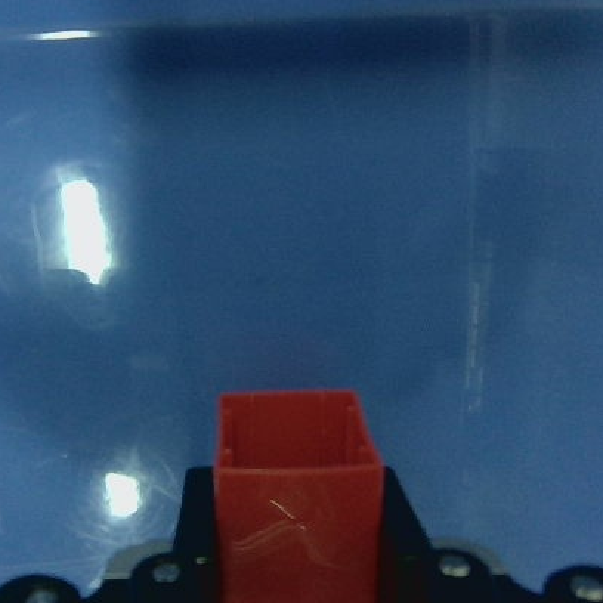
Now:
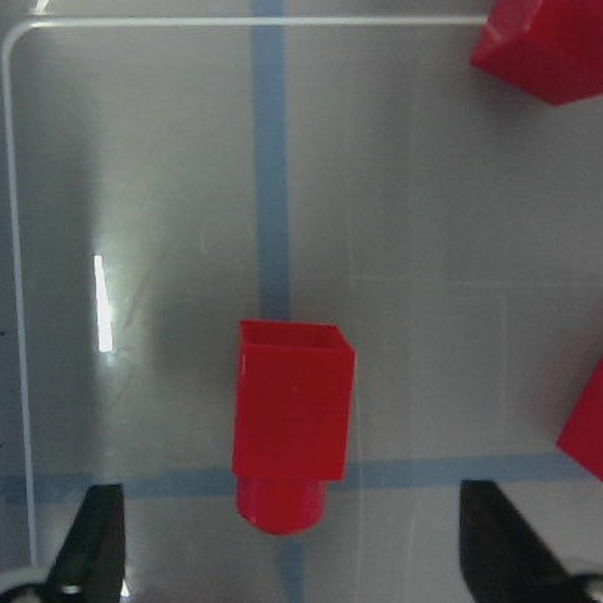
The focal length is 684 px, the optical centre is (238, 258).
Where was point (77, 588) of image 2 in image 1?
on the gripper
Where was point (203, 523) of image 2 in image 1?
out of view
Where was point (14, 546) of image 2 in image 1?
out of view
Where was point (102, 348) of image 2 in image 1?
out of view
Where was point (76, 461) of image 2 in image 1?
out of view
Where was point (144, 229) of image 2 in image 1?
out of view
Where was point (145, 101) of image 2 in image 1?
out of view
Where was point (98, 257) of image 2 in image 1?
out of view
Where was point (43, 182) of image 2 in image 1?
out of view
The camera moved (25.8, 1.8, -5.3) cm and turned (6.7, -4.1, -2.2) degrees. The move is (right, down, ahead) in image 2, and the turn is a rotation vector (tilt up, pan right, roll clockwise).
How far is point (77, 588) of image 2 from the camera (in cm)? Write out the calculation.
In image 1: it moves with the camera, so can't triangulate
Depth ≈ 11.2 cm
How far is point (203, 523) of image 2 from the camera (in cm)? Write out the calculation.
In image 1: out of view, so can't triangulate
Depth ≈ 23.6 cm
